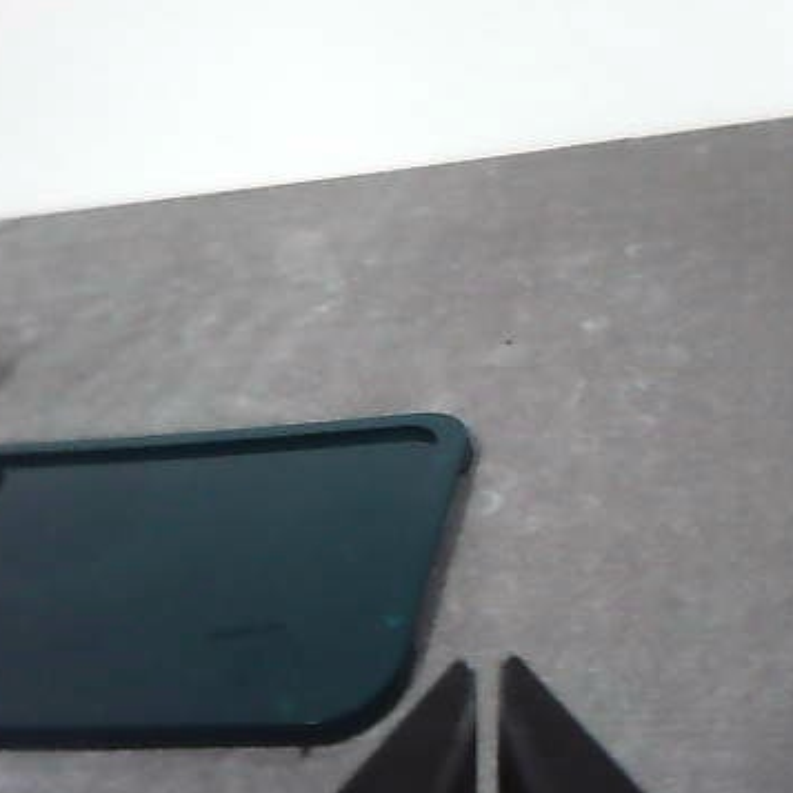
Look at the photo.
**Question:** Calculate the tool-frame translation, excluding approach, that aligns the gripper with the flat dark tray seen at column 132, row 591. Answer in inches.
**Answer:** 4.8 inches left and 3.9 inches down

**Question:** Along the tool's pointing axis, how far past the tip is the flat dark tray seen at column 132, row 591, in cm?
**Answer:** 20.4 centimeters

